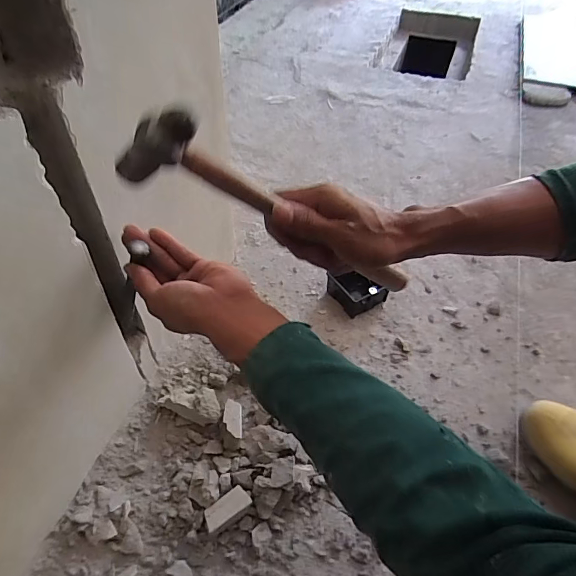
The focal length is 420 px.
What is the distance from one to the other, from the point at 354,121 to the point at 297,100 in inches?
7.49

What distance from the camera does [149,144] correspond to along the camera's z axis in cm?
27.8

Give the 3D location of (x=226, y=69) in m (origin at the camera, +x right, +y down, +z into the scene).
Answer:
(-0.194, -0.696, 1.320)

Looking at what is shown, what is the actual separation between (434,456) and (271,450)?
11.31 inches

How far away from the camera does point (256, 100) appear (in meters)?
1.16

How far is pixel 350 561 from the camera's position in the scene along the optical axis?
1.517 ft

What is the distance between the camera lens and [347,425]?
0.967 ft

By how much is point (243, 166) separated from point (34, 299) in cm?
66.4

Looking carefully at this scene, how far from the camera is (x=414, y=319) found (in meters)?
0.69

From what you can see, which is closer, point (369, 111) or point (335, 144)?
point (335, 144)

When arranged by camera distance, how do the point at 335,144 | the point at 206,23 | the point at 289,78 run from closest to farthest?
the point at 206,23
the point at 335,144
the point at 289,78

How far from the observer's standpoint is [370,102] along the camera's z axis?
46.00 inches

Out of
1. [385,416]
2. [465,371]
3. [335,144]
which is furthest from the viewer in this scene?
[335,144]

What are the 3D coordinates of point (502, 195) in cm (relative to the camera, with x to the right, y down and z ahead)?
(19.3, -8.4, 38.1)

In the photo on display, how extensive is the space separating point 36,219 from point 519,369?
0.64m

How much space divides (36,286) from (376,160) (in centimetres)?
81.3

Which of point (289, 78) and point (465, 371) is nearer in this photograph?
point (465, 371)

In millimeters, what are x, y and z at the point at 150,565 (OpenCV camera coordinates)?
(-147, 298, 456)

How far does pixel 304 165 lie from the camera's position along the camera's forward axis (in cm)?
95.3

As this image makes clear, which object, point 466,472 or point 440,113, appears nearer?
point 466,472

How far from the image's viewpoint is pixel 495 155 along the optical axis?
3.265 ft

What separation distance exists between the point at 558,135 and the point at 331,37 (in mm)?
846

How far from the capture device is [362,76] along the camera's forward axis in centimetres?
129.2
